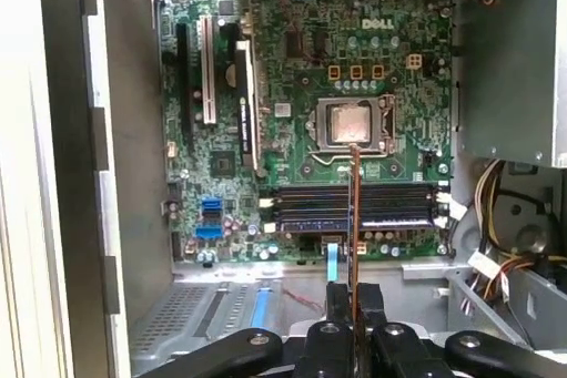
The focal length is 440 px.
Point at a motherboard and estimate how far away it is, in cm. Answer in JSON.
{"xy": [284, 77], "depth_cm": 37.1}
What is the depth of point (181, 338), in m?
0.29
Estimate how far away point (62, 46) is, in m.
0.21
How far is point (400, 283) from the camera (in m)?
0.41
